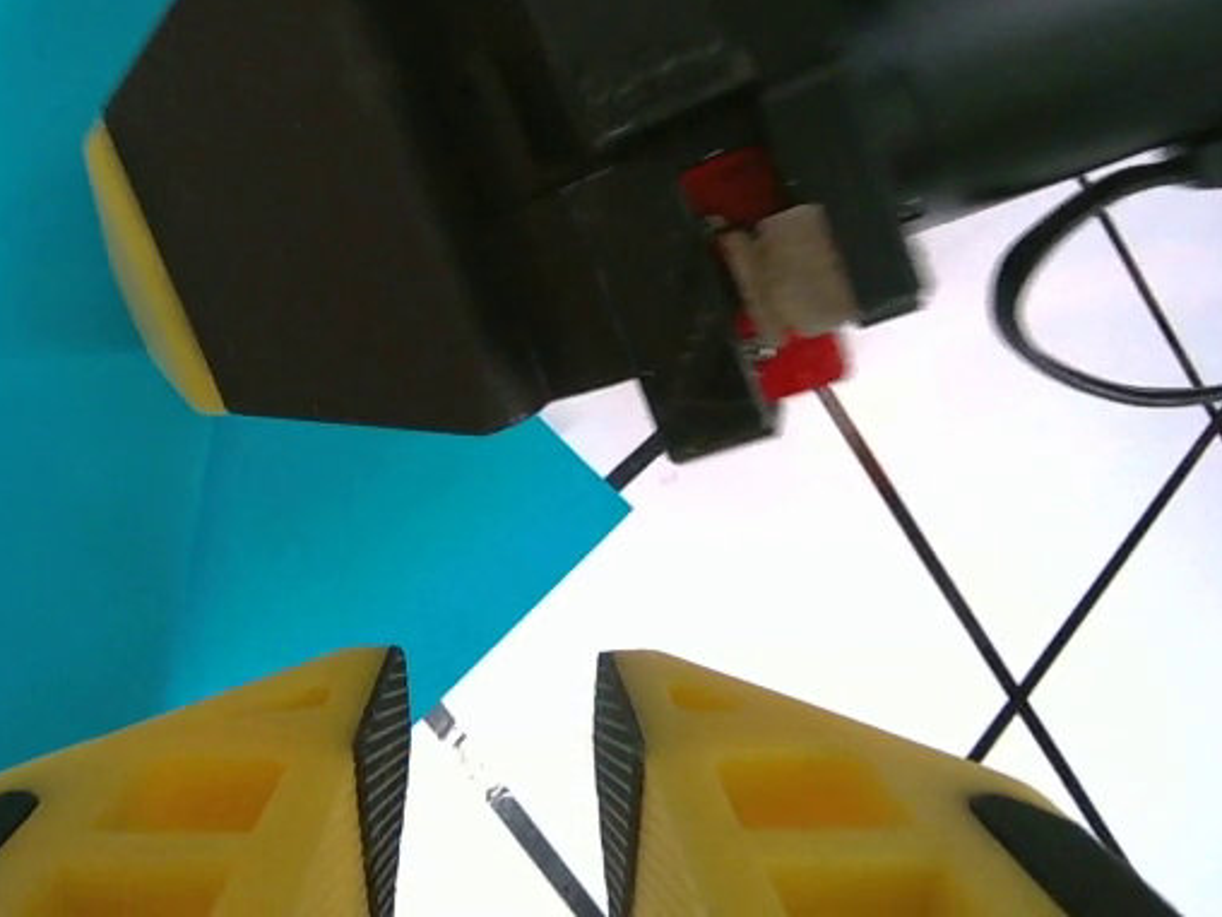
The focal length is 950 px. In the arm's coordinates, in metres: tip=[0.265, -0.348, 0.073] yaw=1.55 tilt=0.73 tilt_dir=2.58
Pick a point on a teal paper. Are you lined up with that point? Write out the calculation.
Teal paper: at (63, 554)
Going straight down, the gripper lands at: (335, 613)
Gap right in the picture ≈ -0.040 m
Gap up in the picture ≈ 0.010 m
Picture right, in the arm's axes = (cos(yaw), sin(yaw)) = (cos(1.55), sin(1.55)) = (0.021, 1.000)
Picture up, in the arm's axes = (-sin(yaw), cos(yaw)) = (-1.000, 0.021)
Move = gap right × picture right + gap up × picture up = -0.040 × (0.021, 1.000) + 0.010 × (-1.000, 0.021) = (-0.011, -0.040) m
New position = tip + move = (0.265, -0.348) + (-0.011, -0.040) = (0.254, -0.388) m
Length of the move = √((-0.011)² + (-0.040)²) = 0.041 m
Lined up (within 0.02 m)? 0.041 ≥ 0.02, so no
